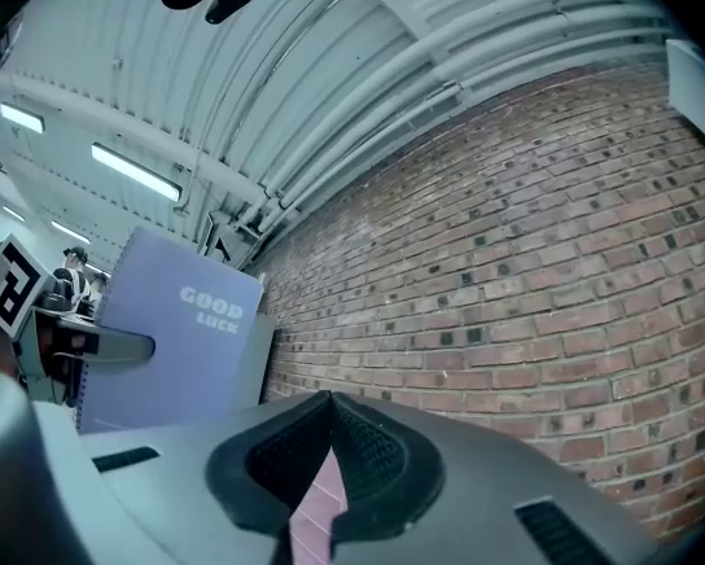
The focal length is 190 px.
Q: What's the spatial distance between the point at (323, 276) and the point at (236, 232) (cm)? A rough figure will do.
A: ~164cm.
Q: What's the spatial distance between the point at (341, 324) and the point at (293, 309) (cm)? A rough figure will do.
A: ~49cm.
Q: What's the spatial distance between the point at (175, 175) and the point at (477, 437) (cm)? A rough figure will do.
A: ~290cm.
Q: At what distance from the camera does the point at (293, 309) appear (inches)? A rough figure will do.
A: ~48in.
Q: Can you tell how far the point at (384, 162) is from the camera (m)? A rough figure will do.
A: ~1.22m.
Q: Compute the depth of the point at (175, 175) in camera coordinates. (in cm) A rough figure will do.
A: ~159cm.
